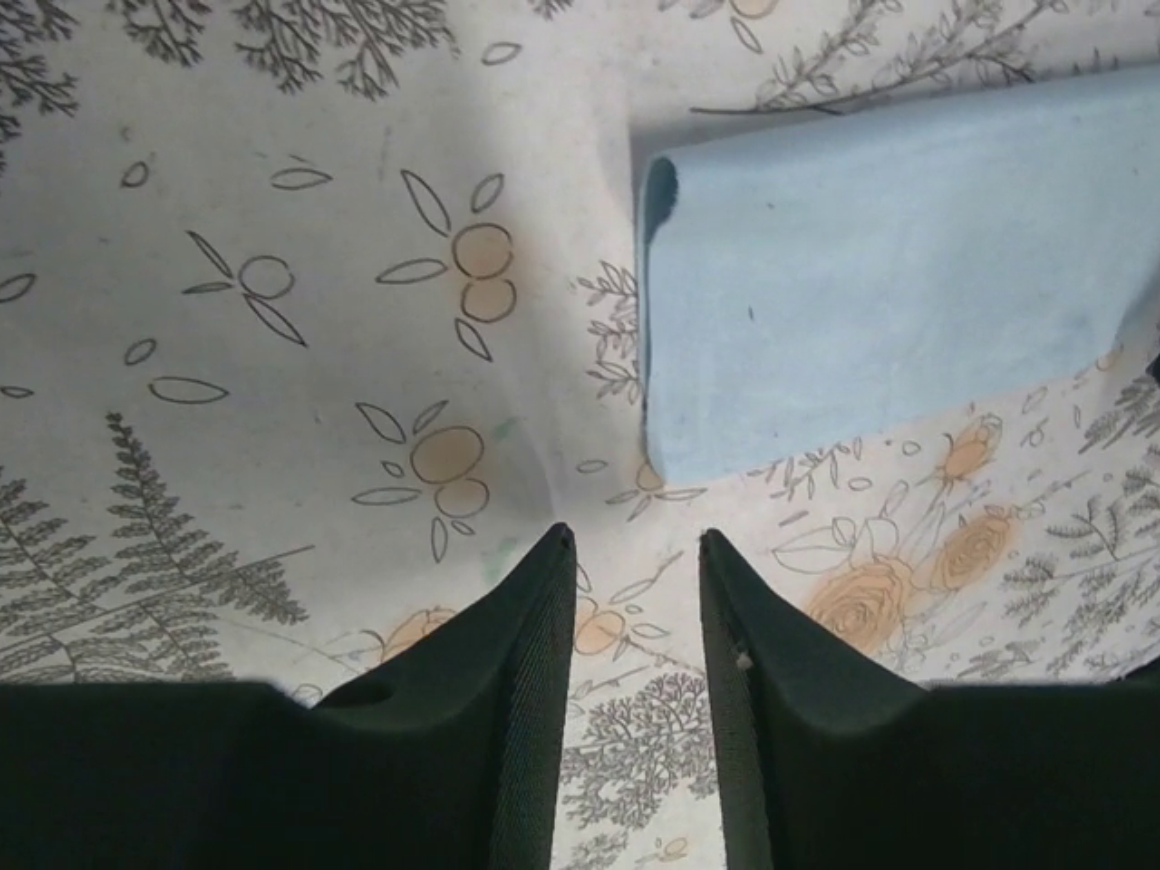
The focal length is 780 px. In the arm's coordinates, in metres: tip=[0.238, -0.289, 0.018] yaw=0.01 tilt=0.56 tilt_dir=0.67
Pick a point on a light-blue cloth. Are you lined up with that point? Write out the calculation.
Light-blue cloth: at (899, 254)
Where the gripper would land: (613, 506)
Gap right in the image ~ 0.063 m
Gap up in the image ~ 0.044 m
Image right, in the arm's axes = (cos(yaw), sin(yaw)) = (cos(0.01), sin(0.01)) = (1.000, 0.010)
Image up, in the arm's axes = (-sin(yaw), cos(yaw)) = (-0.010, 1.000)
Move = gap right * image right + gap up * image up = 0.063 * (1.000, 0.010) + 0.044 * (-0.010, 1.000) = (0.063, 0.045) m
New position = tip + move = (0.238, -0.289) + (0.063, 0.045) = (0.301, -0.244) m
Distance to move = sqrt(0.063**2 + 0.045**2) = 0.077 m
Lined up (within 0.02 m)? 0.077 >= 0.02, so no
